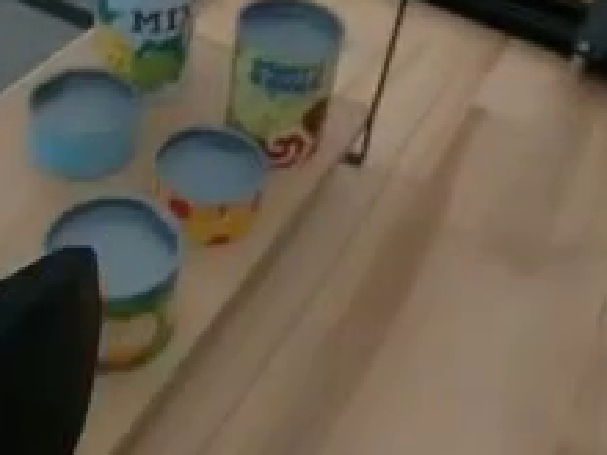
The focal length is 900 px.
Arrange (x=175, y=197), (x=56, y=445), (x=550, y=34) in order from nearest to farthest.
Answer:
1. (x=56, y=445)
2. (x=175, y=197)
3. (x=550, y=34)

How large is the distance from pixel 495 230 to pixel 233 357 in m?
0.21

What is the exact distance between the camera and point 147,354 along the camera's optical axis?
0.43 metres

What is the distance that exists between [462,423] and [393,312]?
0.261 feet

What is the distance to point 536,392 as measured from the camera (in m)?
0.52

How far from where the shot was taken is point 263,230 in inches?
20.29

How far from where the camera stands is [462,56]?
29.21 inches

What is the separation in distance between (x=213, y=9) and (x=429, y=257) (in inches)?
11.73

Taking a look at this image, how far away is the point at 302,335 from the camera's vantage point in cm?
52.2

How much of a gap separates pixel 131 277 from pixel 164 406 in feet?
0.33

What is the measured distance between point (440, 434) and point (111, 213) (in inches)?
8.30

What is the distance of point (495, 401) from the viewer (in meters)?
0.51

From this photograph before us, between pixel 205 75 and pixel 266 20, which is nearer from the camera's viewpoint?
pixel 266 20

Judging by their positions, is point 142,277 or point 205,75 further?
point 205,75

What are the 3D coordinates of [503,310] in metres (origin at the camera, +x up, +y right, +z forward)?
(-0.051, 0.124, 0.556)

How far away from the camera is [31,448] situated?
8.9cm

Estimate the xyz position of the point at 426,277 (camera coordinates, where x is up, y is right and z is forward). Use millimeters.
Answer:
(-31, 78, 566)

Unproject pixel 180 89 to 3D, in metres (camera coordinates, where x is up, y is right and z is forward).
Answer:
(0.091, -0.081, 0.588)

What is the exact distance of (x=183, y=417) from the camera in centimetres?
47.5

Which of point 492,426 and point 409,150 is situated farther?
point 409,150

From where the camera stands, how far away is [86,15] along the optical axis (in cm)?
216.3

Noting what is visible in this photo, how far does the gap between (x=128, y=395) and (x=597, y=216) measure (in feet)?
1.19

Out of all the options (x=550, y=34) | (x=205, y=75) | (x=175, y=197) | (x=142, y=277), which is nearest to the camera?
(x=142, y=277)
